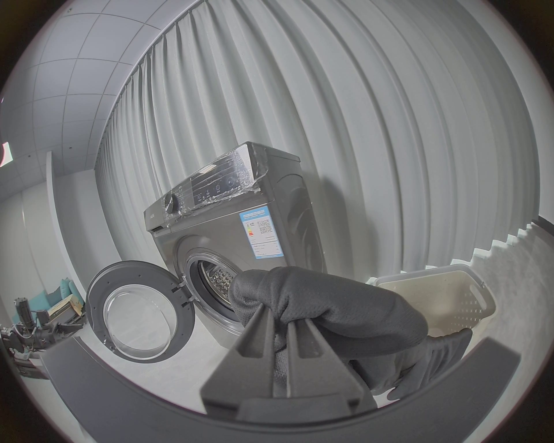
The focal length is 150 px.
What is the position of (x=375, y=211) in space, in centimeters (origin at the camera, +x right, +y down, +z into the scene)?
(53.4, -5.3, 73.3)

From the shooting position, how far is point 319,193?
2.632 feet

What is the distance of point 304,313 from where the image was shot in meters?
0.070

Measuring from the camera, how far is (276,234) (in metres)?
0.298

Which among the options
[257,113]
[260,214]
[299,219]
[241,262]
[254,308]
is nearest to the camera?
[254,308]

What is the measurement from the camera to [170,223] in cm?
42.4

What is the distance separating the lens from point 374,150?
0.615 metres

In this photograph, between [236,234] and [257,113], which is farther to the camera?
[257,113]

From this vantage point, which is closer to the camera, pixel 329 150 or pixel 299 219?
pixel 299 219

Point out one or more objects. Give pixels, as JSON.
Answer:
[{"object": "basket", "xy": [444, 297]}, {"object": "garment", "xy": [329, 311]}]

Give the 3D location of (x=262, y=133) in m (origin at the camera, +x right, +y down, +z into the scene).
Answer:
(-0.088, -0.498, 0.784)

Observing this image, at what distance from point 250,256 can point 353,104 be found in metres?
0.836

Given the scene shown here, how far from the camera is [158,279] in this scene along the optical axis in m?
0.458

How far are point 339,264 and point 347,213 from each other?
361 millimetres

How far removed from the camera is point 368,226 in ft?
2.601

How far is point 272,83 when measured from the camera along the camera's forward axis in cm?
64.0

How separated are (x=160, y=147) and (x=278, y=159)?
4.303 feet

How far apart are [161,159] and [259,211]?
135.9 cm
